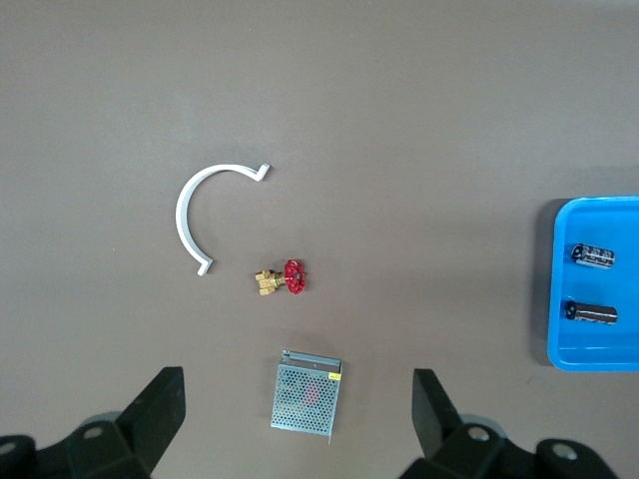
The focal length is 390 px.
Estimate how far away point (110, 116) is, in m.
0.592
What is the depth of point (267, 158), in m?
0.590
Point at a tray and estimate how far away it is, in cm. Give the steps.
Pixel: (598, 355)
Opposite edges: (592, 198), (592, 371)
Size in the image = 371 - 198 = 173 px
Real size ~ 26.4 cm
Distance from the camera = focal length * real size / size in the image = 390 * 26.4 / 173 = 59.5 cm
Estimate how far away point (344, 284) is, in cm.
61.3
